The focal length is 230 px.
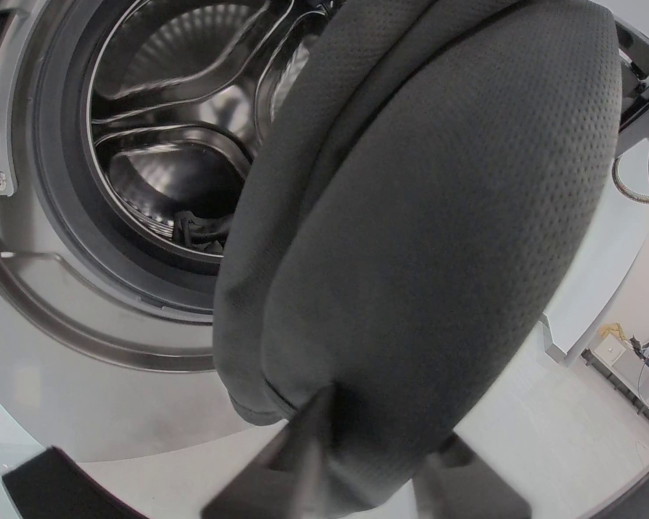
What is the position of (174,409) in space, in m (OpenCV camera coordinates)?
(-0.184, 0.172, 0.217)

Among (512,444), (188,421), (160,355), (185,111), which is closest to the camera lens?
(160,355)

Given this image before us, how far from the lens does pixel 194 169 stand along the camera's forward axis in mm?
374

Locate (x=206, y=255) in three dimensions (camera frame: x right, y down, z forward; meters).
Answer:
(-0.127, -0.005, 0.235)

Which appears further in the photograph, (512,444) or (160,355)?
(512,444)

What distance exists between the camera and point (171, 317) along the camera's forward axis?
17.5 centimetres

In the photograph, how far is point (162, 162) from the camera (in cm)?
33.7

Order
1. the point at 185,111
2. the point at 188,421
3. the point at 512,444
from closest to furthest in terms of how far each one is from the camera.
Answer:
1. the point at 188,421
2. the point at 185,111
3. the point at 512,444

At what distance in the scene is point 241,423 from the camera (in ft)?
1.036

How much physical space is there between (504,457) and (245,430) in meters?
0.686

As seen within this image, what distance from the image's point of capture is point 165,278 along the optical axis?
0.537 feet

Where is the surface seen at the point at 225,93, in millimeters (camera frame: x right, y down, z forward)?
(-163, -259, 304)

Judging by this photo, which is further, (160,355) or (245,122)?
(245,122)

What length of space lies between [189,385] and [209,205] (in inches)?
13.25

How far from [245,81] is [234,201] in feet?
0.739

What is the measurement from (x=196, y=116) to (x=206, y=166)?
0.093 m

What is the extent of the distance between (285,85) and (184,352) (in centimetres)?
42.7

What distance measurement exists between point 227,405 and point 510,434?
2.662 feet

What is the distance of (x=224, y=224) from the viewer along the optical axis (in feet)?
1.017

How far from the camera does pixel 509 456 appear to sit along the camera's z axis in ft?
1.227

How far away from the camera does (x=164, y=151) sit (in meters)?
0.325

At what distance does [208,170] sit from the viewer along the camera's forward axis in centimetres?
38.8
